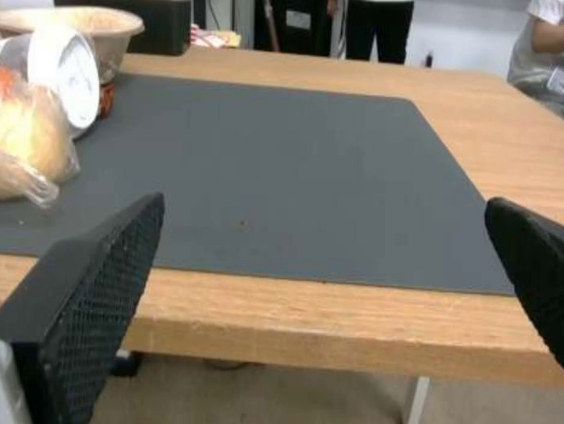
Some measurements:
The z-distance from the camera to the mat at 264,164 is 384 millimetres.
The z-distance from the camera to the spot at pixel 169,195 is 328 millimetres.
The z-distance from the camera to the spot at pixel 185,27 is 745 millimetres.
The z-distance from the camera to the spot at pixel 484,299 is 246 millimetres.
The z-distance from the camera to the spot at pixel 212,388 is 1133 millimetres.
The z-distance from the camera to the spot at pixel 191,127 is 452 millimetres.
